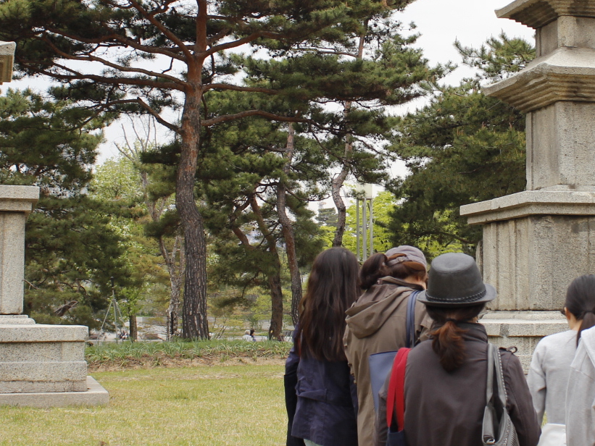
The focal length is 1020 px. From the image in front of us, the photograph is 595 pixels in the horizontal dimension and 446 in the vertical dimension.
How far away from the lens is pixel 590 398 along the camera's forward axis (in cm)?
319

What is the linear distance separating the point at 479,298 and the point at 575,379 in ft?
1.40

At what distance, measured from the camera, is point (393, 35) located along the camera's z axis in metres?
27.7

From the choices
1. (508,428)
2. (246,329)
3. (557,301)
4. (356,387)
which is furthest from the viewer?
(246,329)

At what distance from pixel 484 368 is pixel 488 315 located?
5689 mm

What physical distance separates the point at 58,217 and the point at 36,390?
66.6 ft

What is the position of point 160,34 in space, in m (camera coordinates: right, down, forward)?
(-2.91, -4.05, 21.99)

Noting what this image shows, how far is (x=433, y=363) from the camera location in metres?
3.09

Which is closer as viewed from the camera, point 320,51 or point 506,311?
point 506,311

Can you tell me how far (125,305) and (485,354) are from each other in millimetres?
44209

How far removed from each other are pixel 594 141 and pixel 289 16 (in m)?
13.2

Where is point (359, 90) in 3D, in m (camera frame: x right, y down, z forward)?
(1.36, -2.89, 22.11)

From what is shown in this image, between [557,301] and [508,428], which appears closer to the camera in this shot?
[508,428]

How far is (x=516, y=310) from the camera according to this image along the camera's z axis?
27.6ft

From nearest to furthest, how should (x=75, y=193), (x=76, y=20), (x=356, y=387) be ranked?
(x=356, y=387) → (x=76, y=20) → (x=75, y=193)

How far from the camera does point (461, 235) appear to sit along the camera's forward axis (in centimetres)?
2961

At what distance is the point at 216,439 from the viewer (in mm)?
7889

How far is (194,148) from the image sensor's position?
2286 cm

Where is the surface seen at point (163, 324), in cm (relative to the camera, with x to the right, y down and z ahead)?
(-834, 630, 6658)

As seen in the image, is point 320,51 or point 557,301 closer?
point 557,301

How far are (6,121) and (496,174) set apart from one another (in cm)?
1135

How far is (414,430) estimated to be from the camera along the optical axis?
3.08m

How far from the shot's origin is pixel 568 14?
848 centimetres
